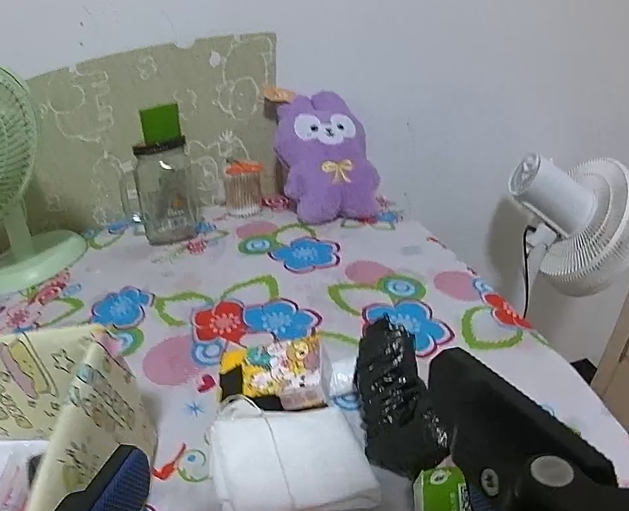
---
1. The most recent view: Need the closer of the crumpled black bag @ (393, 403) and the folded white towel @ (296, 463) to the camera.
The folded white towel
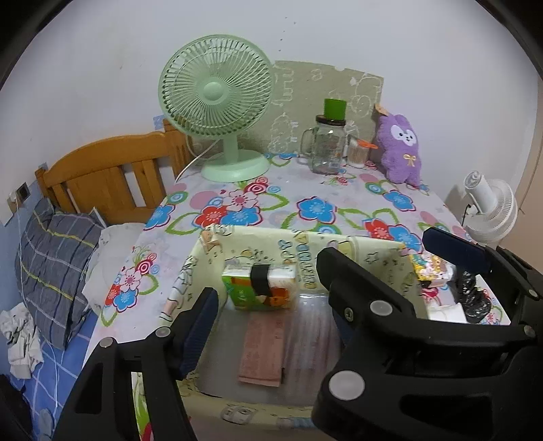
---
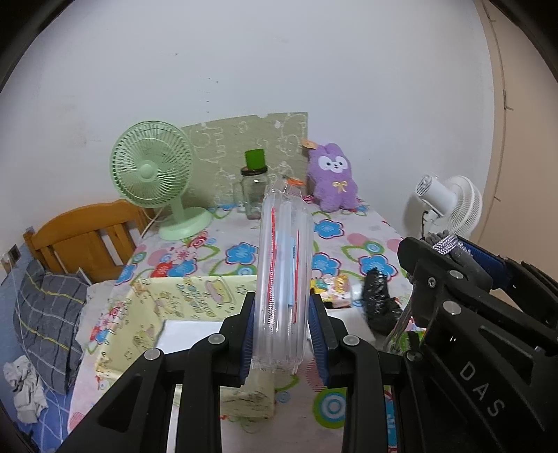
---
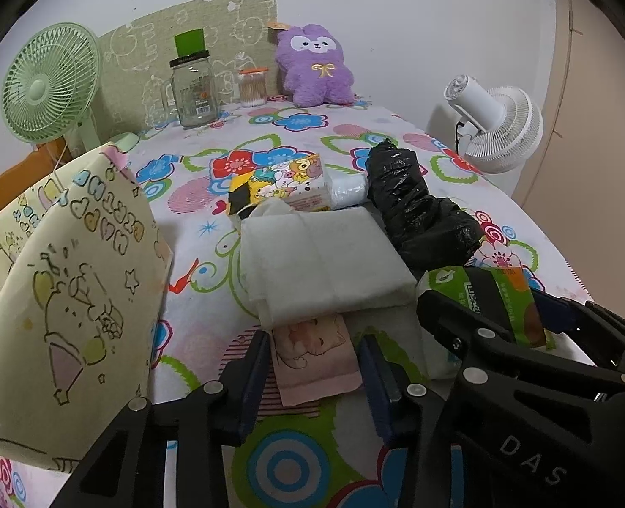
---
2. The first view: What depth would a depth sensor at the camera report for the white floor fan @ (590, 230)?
607 millimetres
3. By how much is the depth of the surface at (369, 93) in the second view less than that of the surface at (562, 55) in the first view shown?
246 millimetres
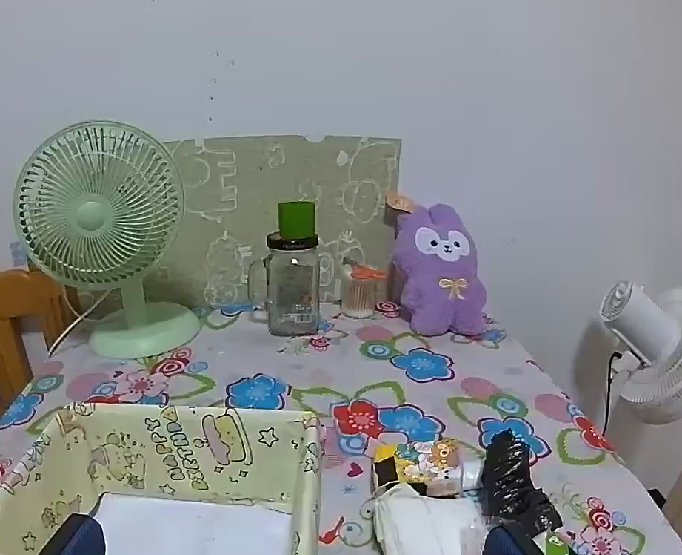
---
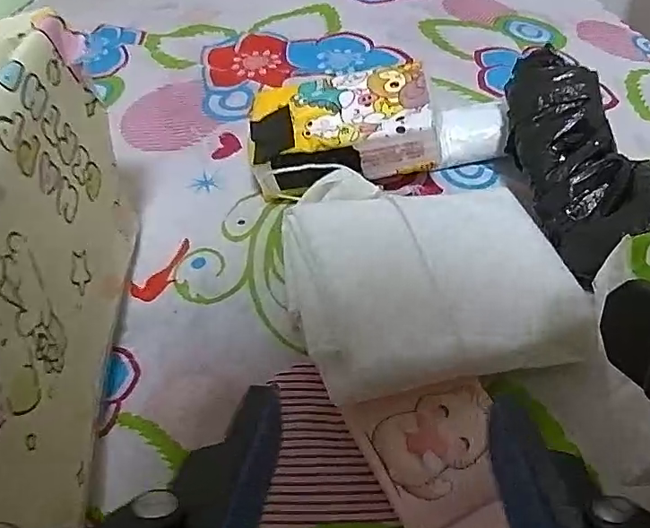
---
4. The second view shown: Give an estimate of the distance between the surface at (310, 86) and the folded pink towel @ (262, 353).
594 millimetres
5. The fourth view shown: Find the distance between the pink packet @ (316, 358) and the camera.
112 millimetres
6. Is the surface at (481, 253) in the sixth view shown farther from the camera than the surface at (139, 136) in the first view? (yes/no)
No
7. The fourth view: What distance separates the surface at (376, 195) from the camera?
171 millimetres
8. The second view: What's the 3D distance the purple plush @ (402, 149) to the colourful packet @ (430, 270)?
370 millimetres
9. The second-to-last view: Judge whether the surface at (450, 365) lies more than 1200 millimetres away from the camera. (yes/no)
No
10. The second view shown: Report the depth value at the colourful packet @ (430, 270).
230 millimetres
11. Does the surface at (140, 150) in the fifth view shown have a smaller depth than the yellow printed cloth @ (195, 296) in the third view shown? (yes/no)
No
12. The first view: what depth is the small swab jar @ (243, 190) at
592 millimetres
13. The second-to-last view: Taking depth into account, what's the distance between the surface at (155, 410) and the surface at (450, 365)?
398 millimetres
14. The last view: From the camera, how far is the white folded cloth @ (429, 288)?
148 millimetres
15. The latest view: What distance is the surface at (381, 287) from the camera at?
147 millimetres
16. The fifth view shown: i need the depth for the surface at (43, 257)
476 millimetres
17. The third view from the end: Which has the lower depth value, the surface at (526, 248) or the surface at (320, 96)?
The surface at (526, 248)
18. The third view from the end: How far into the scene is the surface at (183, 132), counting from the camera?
386 millimetres
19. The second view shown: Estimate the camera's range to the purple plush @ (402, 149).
441 millimetres
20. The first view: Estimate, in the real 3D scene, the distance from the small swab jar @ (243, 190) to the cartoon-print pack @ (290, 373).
387 millimetres
